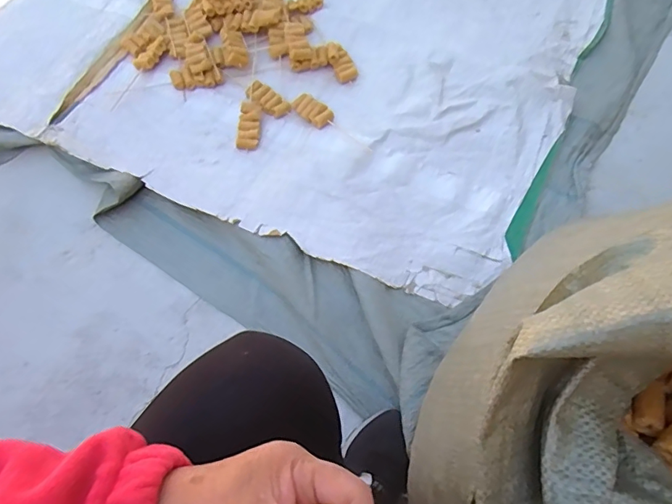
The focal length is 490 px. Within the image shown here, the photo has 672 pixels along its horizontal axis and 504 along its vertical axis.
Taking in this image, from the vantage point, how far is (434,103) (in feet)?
3.165

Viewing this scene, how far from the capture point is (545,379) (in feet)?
0.977

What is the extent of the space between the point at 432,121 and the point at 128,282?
2.055ft

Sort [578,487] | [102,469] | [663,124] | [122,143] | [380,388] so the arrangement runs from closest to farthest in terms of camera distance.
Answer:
1. [102,469]
2. [578,487]
3. [380,388]
4. [122,143]
5. [663,124]

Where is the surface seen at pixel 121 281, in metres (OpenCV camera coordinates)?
(-0.363, 0.050, 0.821)

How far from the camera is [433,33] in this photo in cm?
105.9

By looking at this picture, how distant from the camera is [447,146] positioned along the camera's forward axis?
3.066ft

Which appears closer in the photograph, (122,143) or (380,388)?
(380,388)

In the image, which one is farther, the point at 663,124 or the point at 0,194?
the point at 663,124

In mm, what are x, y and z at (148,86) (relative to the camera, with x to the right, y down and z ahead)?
(-377, -334, 978)

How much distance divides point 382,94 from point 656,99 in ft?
1.873

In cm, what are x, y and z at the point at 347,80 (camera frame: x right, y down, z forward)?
(2.3, -34.7, 99.7)

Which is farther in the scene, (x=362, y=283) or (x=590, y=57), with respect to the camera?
(x=590, y=57)

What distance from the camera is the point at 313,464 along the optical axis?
9.65 inches

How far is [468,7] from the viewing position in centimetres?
111.0

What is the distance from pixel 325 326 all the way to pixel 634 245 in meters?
0.507

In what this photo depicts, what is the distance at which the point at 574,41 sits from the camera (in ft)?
3.544

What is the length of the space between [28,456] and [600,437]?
308mm

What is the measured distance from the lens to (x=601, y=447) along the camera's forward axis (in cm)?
27.8

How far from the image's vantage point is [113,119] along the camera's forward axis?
93.4 centimetres

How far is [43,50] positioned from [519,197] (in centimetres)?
105.2

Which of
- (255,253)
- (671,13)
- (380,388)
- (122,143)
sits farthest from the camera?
(671,13)

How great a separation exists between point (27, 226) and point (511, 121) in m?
0.927
